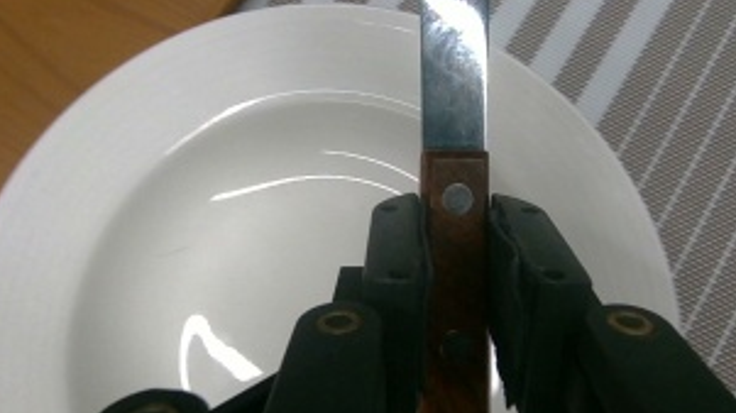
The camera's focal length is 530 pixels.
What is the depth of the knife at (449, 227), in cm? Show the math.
Actual size ~ 1.0 cm
Endpoints: (426, 227), (485, 227)
Apparent size = 485 - 426 = 59 px
Depth = focal length * actual size / apparent size = 530 * 1.0 / 59 = 9.0 cm
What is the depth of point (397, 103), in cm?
17.6
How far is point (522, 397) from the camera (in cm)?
7.7
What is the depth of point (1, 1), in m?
0.209
